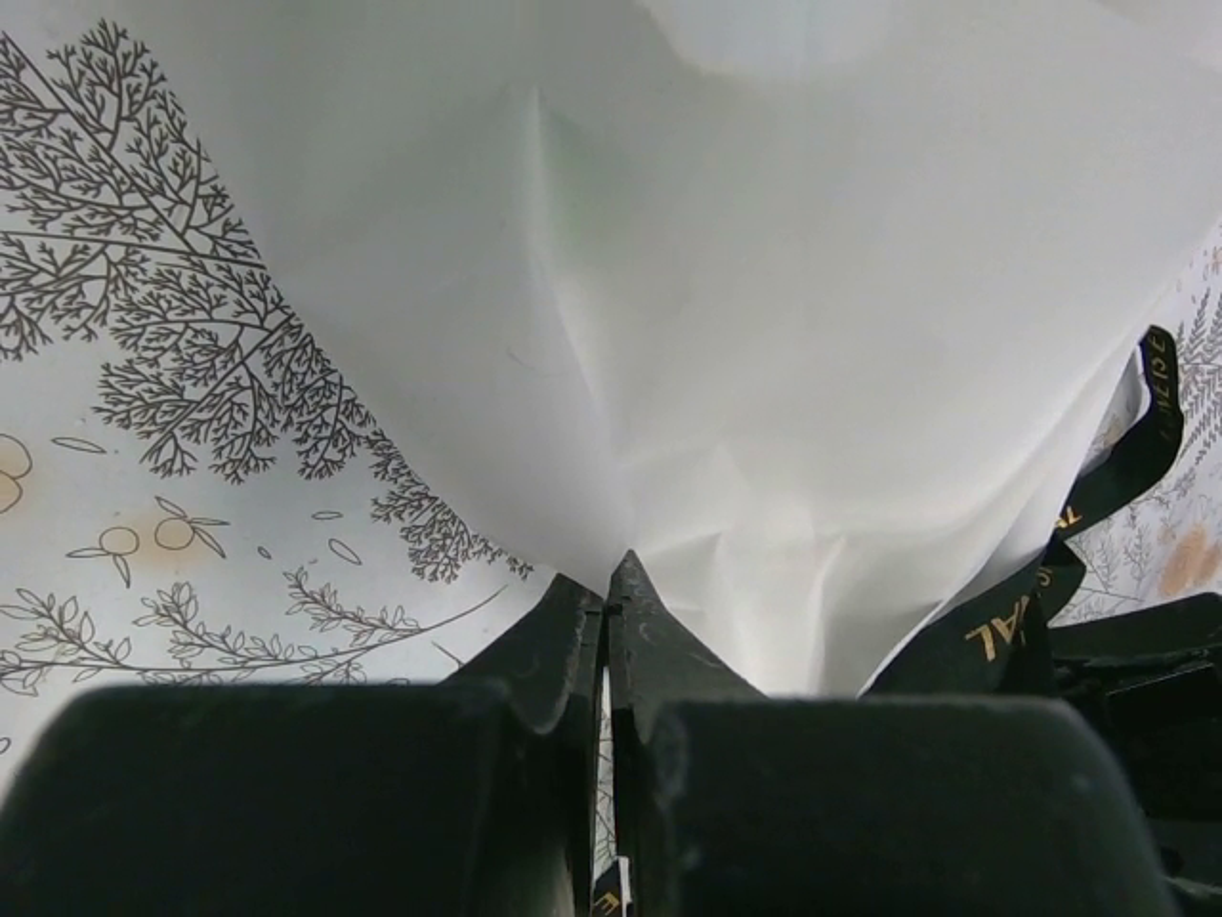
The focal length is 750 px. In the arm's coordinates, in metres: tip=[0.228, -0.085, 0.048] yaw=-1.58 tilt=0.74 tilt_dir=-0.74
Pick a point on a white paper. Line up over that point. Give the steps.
White paper: pixel (757, 295)
Where the gripper would land: (530, 504)
Offset right in the picture ~ 0.068 m
Offset up in the picture ~ 0.046 m
Picture right, in the arm's axes = (cos(yaw), sin(yaw)) = (cos(-1.58), sin(-1.58)) = (-0.009, -1.000)
Picture up, in the arm's axes = (-sin(yaw), cos(yaw)) = (1.000, -0.009)
Move = offset right * picture right + offset up * picture up = 0.068 * (-0.009, -1.000) + 0.046 * (1.000, -0.009) = (0.045, -0.068) m
Goal = tip + move = (0.228, -0.085) + (0.045, -0.068) = (0.273, -0.153) m
Length of the move = sqrt(0.045**2 + (-0.068)**2) = 0.082 m
Already lined up (within 0.02 m)? 0.082 >= 0.02, so no
